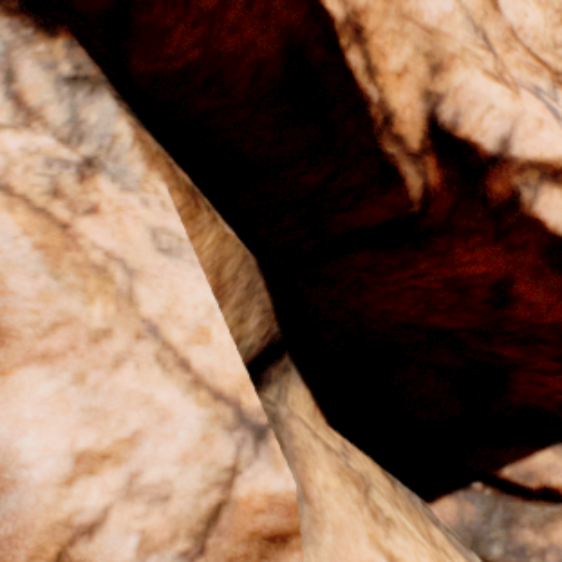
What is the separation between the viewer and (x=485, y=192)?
5.43 m

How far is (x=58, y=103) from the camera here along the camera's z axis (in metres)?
4.55

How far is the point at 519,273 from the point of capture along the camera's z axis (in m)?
5.69

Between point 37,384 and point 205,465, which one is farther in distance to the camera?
point 205,465

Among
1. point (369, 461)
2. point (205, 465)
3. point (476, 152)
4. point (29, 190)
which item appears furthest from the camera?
point (369, 461)

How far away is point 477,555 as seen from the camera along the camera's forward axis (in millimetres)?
6947

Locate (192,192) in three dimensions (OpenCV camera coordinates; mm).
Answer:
(-785, -791, 5138)

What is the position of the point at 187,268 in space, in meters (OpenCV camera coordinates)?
(-0.70, -0.10, 4.32)

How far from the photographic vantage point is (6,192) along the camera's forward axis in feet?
12.9

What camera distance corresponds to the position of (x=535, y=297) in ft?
19.0

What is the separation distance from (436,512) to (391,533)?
1.94 meters

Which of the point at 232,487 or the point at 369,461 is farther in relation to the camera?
the point at 369,461

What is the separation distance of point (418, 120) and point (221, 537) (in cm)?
383

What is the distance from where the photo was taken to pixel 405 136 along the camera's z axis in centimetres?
524

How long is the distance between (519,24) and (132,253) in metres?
5.36

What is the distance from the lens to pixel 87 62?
183 inches

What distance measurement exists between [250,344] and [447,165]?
254 cm

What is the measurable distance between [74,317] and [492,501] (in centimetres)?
566

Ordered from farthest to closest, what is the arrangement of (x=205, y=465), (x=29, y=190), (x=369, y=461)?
(x=369, y=461) > (x=29, y=190) > (x=205, y=465)

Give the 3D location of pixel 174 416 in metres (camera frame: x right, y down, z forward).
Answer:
(-0.65, 0.83, 3.57)

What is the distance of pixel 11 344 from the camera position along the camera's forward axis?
3.34 metres

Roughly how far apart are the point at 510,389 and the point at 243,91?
15.2 feet

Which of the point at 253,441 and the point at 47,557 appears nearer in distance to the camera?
the point at 47,557
